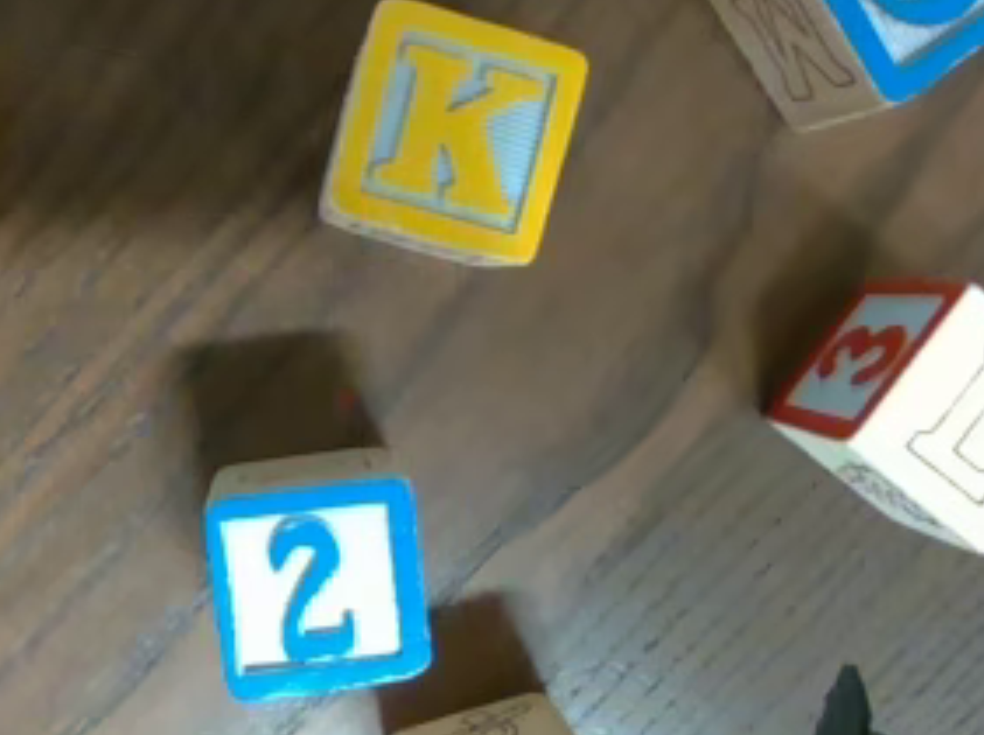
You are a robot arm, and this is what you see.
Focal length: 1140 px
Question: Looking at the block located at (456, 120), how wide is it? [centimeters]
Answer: 3.1

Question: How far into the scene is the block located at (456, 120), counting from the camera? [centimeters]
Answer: 15.4

